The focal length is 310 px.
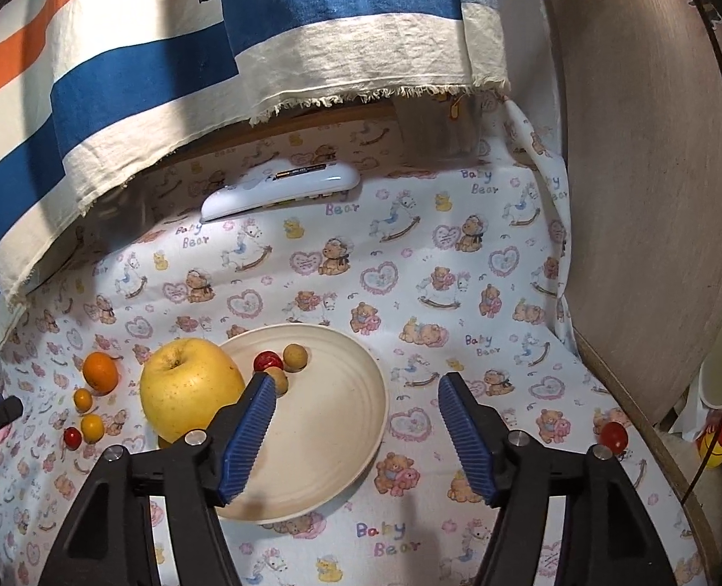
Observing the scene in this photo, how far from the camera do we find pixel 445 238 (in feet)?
0.913

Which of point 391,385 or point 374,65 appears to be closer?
point 374,65

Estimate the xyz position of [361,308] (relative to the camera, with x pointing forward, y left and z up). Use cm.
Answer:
(30.2, -0.1, -1.6)

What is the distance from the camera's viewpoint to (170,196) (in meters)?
0.319

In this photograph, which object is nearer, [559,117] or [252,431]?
[252,431]

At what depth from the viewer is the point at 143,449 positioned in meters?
0.206

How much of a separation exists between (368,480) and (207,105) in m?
0.340

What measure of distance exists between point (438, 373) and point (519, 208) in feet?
0.585

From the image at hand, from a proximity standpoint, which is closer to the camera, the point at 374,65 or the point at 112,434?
the point at 374,65

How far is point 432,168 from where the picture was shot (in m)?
0.254

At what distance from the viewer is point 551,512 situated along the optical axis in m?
0.134

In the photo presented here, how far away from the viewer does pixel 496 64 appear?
0.442 ft

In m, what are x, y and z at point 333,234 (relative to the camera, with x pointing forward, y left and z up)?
(0.256, 0.024, 0.050)

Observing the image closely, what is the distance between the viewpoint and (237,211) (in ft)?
0.780

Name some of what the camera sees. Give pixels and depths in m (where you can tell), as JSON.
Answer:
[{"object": "plate", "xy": [328, 439], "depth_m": 0.207}, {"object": "white remote", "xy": [283, 185], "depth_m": 0.226}, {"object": "wooden board", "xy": [657, 210]}, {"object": "red cherry", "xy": [613, 435]}, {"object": "apple", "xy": [189, 392], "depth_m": 0.168}]

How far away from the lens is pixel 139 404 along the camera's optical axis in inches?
10.08

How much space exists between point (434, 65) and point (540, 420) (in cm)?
26.6

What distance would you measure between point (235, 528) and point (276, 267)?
0.714 feet
